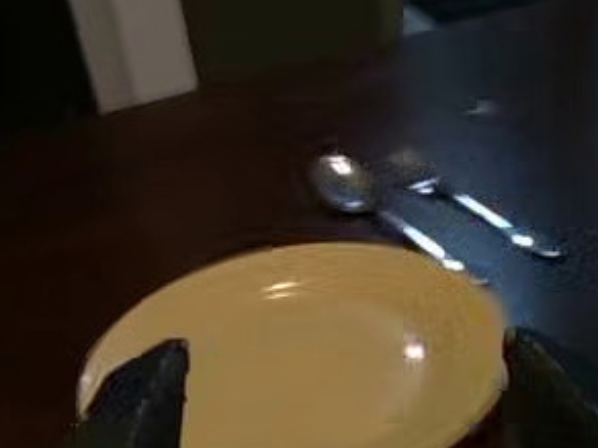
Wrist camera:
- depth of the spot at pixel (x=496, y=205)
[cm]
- 49.0 cm.
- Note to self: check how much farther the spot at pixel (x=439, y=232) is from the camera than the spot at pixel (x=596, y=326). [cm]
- 10.0 cm.
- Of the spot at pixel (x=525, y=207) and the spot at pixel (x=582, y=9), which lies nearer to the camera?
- The spot at pixel (x=525, y=207).
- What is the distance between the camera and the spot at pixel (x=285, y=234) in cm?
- 50.0 cm.
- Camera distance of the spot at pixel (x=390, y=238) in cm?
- 47.4 cm.
